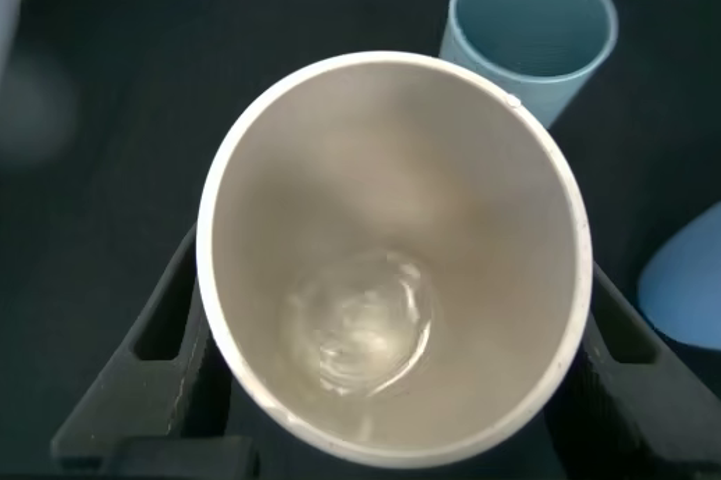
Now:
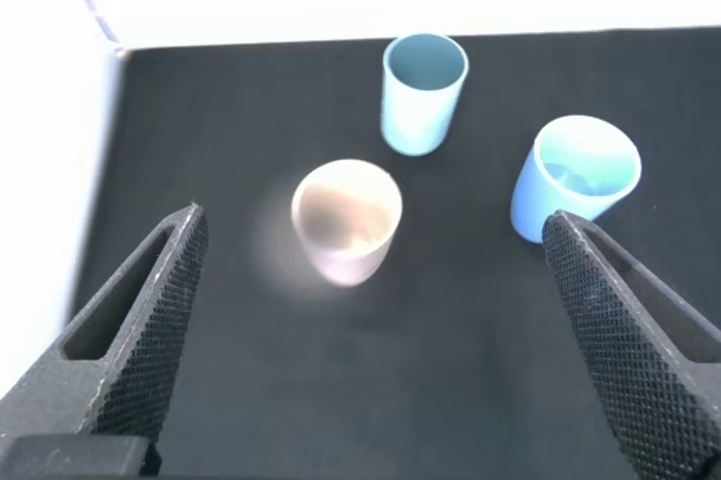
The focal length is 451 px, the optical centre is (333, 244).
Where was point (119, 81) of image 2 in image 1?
[2, 34]
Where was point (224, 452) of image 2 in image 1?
out of view
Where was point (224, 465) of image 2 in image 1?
out of view
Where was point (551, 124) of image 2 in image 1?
out of view
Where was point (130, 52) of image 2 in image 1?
out of view
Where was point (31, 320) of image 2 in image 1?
out of view
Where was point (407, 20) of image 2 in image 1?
out of view
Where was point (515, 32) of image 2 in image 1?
out of view
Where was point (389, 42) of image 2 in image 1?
out of view
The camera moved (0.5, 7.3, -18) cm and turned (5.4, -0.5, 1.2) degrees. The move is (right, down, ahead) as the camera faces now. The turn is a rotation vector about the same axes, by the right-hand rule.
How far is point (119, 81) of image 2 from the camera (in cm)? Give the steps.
In image 1: (2, 34)
Lens distortion: small
With the camera's turn undone = (2, 34) rotated by (-5.4, 0.5, -1.2) degrees = (16, 91)
Parallax in x = 16 - 119 = -103 px
Pixels from centre = 16 - 333 = -317 px
Depth = (focal length · move right - pixels from centre · move ahead) / parallax = (451 · 0.5 - (-317) · (-18)) / (-103) = (225.5 - 5706) / (-103) = -5480.5 / (-103) = 53.2 cm
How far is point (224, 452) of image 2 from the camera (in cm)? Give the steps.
In image 1: out of view, so can't triangulate
Depth by eye ≈ 35.4 cm
